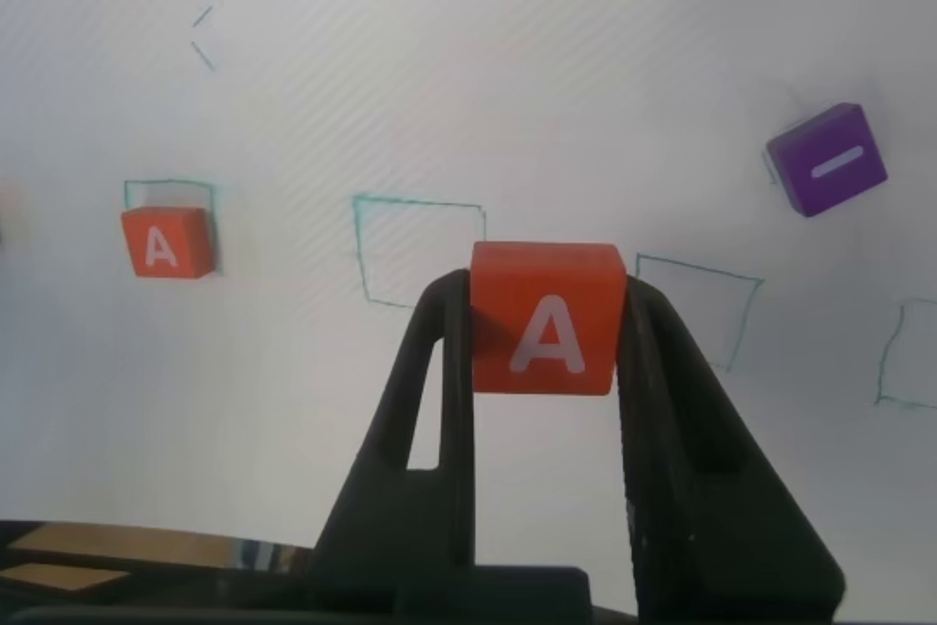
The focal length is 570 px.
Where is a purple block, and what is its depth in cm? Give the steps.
Position in the image: (826, 162)
Edge pixels: (809, 120), (846, 198)
Apparent span = sqrt((846 - 809)**2 + (198 - 120)**2) = 86 px
Actual span ~ 3.1 cm
Distance = focal length * actual span / apparent span = 570 * 3.1 / 86 = 20.5 cm
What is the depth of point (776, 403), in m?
0.255
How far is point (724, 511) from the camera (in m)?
0.070
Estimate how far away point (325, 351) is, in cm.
27.3
